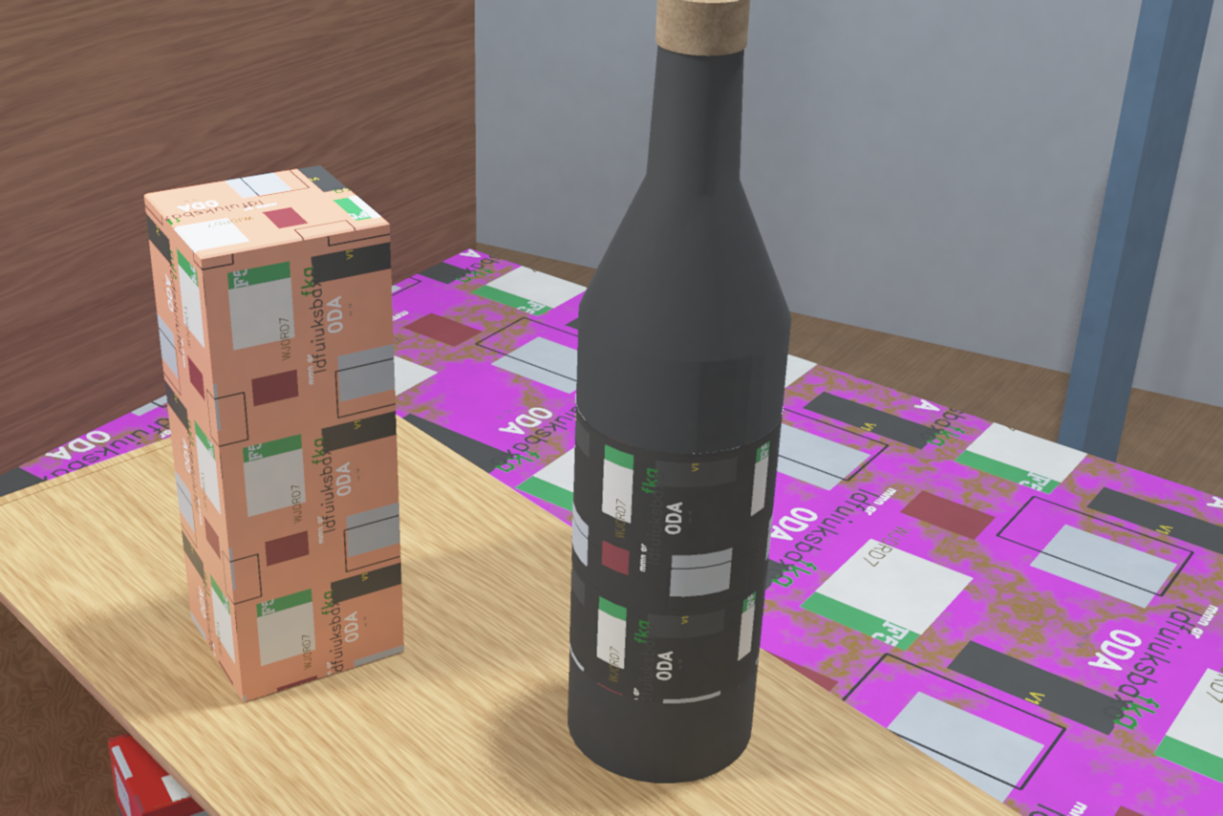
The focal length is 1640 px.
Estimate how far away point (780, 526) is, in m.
1.337
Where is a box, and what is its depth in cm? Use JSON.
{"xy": [282, 421], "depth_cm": 62.6}
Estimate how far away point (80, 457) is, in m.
1.394
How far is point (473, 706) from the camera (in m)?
0.679
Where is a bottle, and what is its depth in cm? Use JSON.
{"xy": [677, 433], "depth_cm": 56.6}
